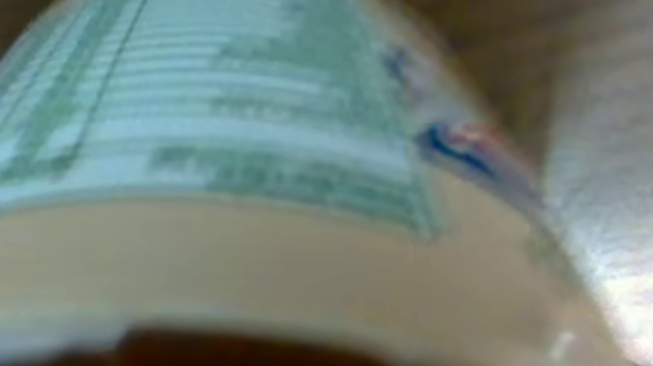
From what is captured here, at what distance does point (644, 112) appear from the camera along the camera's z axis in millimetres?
92

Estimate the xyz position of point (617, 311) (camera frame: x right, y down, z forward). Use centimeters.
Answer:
(4.7, 2.1, 11.4)

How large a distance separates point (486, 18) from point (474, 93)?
0.034 feet

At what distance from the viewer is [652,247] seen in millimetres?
106

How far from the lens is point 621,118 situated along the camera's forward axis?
92 millimetres

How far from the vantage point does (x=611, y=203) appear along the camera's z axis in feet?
0.33

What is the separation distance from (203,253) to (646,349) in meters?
0.10

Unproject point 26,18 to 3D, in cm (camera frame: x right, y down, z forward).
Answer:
(-3.9, -2.1, 7.5)

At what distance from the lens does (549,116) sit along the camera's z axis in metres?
0.09

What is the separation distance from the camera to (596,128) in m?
0.09

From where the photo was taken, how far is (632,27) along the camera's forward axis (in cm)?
8.4

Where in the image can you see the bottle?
[220, 182]

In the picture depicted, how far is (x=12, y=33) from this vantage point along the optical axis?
76 millimetres
